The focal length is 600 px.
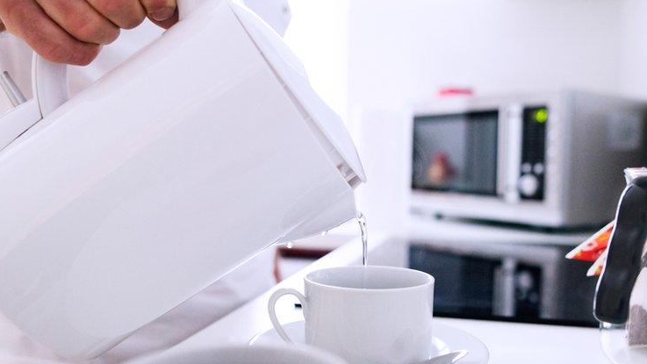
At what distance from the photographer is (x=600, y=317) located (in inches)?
15.7

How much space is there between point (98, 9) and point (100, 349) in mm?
241

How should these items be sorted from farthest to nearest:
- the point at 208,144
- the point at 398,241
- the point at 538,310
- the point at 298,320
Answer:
1. the point at 398,241
2. the point at 538,310
3. the point at 298,320
4. the point at 208,144

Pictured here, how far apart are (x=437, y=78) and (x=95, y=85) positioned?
5.22 feet

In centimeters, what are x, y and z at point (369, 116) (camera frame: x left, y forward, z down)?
(-12, 157, -17)

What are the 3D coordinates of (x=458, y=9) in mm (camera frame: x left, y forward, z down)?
(-419, 1857, -534)

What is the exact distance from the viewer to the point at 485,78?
72.0 inches

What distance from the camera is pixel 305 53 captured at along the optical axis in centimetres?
206

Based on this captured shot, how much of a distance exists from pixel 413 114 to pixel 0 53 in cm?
107

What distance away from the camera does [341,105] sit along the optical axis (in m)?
2.03

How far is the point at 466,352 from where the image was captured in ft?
1.41

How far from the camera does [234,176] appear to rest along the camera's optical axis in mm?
376

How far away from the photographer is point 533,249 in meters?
1.18

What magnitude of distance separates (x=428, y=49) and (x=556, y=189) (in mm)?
763

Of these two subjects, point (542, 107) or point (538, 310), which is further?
point (542, 107)

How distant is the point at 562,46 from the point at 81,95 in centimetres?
162

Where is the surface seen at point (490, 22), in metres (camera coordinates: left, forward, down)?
(-0.51, 1.82, -0.48)

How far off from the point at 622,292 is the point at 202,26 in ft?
1.06

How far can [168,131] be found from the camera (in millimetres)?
364

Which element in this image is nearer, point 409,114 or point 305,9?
point 409,114

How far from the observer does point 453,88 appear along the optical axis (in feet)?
5.98

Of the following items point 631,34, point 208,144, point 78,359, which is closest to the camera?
point 208,144

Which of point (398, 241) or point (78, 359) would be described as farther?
point (398, 241)
